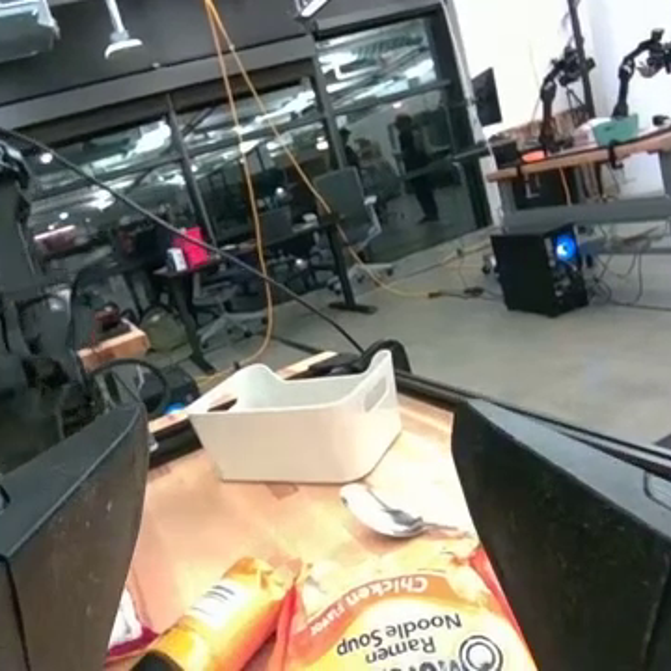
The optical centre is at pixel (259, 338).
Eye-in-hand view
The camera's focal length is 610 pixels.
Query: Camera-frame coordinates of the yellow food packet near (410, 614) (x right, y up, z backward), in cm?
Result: (8.1, -14.9, -31.7)
